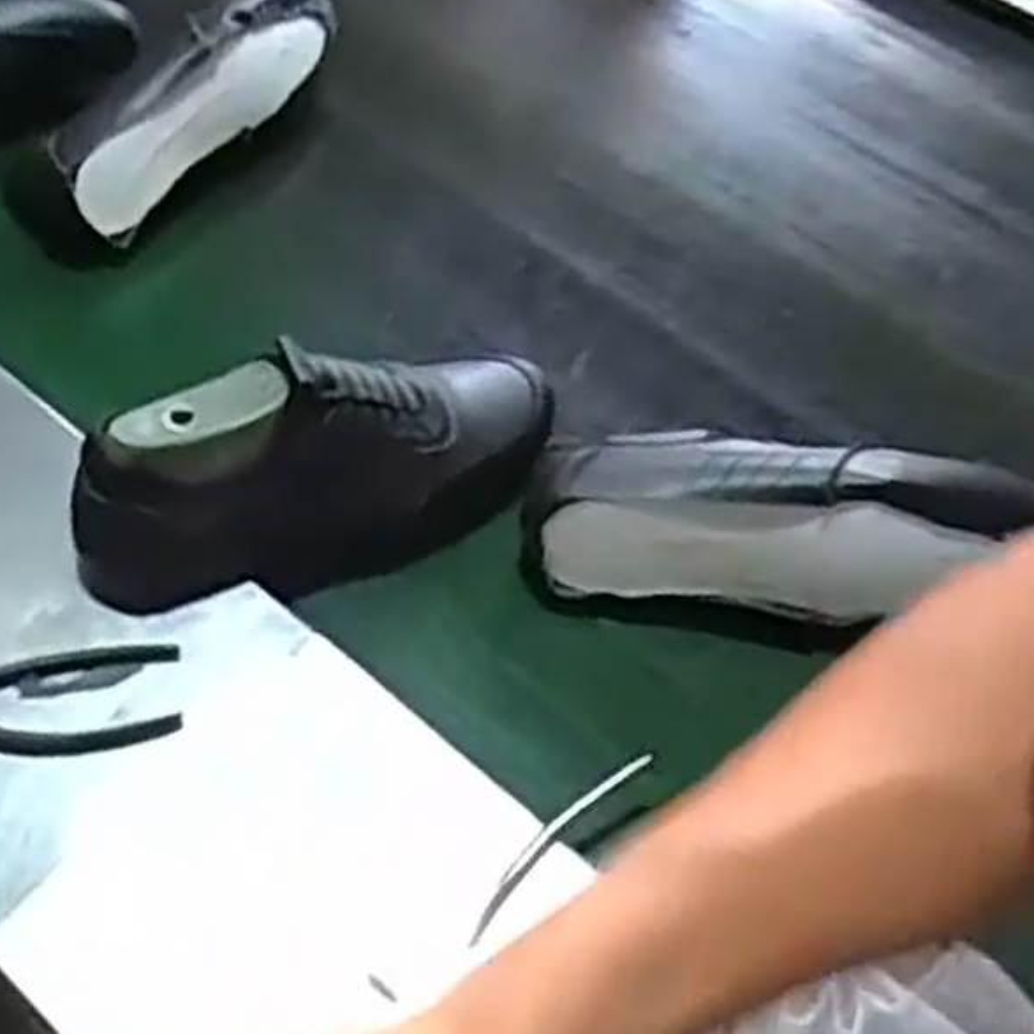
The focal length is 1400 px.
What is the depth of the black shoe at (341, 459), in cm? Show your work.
Edge pixels: (70, 533), (551, 394)
Real size parallel to the image plane ≈ 27.2 cm
Size in the image = √((551 − 70)² + (533 − 394)²) = 501 px
Distance = focal length × real size / size in the image = 1400 × 27.2 / 501 = 76.0 cm
